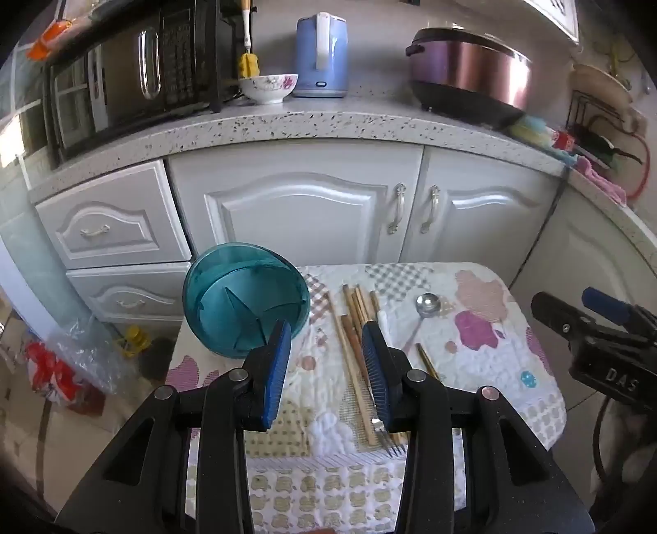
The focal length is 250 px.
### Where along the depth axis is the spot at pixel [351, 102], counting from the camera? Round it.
about 47 centimeters

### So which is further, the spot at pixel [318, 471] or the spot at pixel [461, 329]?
the spot at pixel [461, 329]

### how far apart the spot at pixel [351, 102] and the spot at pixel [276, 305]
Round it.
about 46 centimeters

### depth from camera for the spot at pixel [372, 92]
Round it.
about 66 centimeters

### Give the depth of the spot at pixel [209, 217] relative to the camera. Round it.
about 43 centimeters

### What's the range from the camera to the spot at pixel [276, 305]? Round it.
about 26 centimeters

